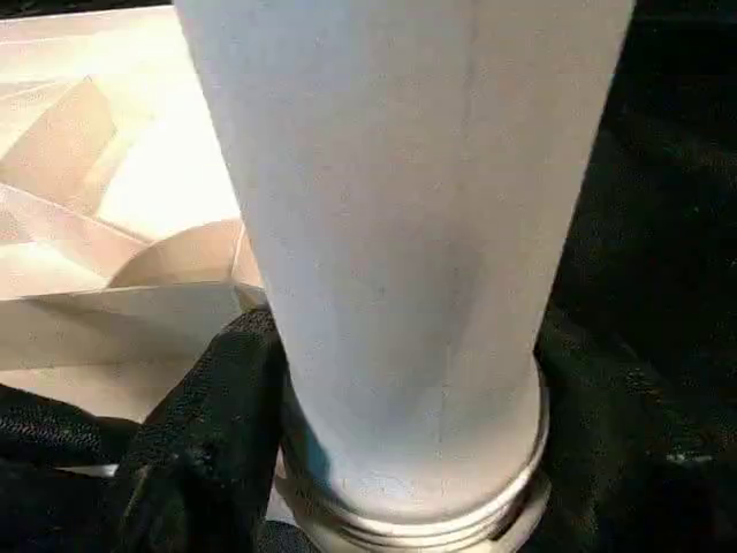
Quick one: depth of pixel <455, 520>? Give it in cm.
Roughly 7.9 cm.
